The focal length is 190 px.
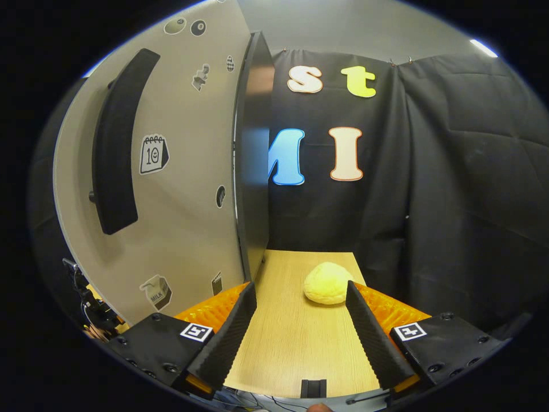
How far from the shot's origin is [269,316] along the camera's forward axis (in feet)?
1.43

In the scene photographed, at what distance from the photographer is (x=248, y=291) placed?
132 millimetres

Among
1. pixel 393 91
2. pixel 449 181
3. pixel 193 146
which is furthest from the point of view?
pixel 393 91

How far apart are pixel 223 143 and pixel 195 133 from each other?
0.10m

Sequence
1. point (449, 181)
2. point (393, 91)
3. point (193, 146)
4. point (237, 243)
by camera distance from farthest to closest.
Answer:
point (393, 91), point (449, 181), point (237, 243), point (193, 146)

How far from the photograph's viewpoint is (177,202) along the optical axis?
0.20m

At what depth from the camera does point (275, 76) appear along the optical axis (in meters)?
0.74

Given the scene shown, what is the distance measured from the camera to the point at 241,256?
1.421 ft

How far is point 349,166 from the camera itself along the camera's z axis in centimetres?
81.1

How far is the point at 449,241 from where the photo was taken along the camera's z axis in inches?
20.70

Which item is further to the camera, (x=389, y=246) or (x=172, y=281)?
(x=389, y=246)

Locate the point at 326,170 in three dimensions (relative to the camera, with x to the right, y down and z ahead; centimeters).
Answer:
(24.4, -19.4, 82.7)

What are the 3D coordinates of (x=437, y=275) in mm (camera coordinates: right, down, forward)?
(776, 388, 561)

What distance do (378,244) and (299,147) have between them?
689mm

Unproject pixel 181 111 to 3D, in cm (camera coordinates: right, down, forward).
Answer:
(-11.9, -12.9, 17.5)

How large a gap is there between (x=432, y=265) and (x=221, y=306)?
95.9 centimetres

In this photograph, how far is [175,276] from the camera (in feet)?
0.62

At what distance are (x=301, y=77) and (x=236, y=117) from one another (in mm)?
710

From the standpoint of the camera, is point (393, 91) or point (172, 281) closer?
point (172, 281)

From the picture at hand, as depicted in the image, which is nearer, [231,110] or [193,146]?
[193,146]

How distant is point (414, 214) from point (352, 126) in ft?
1.93

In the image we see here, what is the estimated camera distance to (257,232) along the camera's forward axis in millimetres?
537

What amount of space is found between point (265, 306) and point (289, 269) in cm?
24.3
